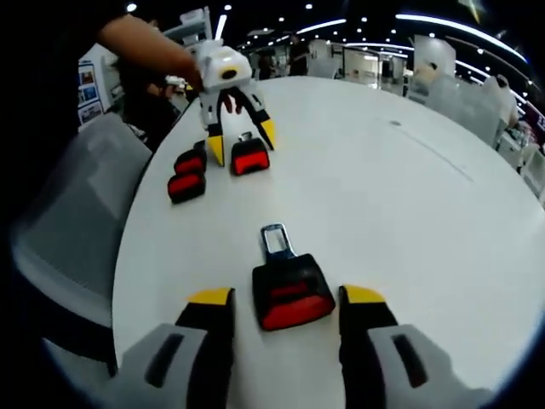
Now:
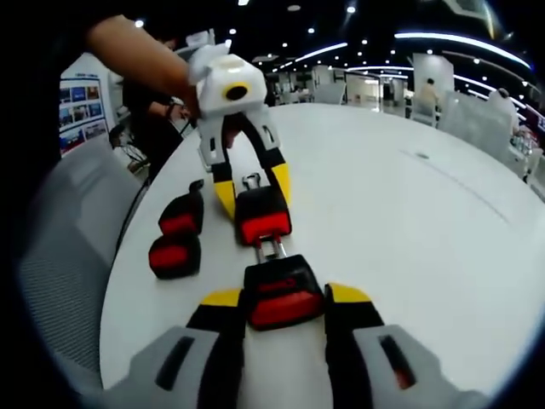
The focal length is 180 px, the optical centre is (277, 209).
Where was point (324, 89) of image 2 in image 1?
[320, 64]
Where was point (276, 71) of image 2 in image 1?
[272, 44]
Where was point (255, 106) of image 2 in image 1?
[245, 81]
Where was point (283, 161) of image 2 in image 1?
[268, 117]
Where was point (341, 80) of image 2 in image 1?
[339, 55]
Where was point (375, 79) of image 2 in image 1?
[375, 56]
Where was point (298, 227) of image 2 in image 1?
[278, 165]
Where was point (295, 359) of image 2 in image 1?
[269, 241]
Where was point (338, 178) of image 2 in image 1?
[314, 135]
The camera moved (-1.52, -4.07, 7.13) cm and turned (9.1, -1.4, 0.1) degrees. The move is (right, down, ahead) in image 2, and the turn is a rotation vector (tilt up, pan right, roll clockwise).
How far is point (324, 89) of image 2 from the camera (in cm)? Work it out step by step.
In image 1: (320, 64)
Lens distortion: too large to triangulate
Depth by eye ≈ 140.3 cm
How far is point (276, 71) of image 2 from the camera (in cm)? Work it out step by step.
In image 1: (272, 44)
Lens distortion: too large to triangulate
Depth by eye ≈ 467.1 cm
